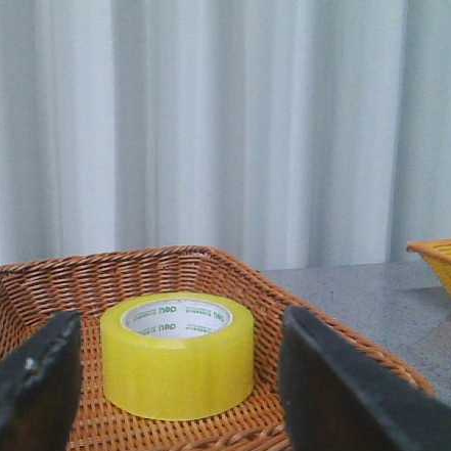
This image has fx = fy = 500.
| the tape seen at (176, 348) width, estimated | 10.4 centimetres |
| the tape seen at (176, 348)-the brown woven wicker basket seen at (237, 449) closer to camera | the brown woven wicker basket |
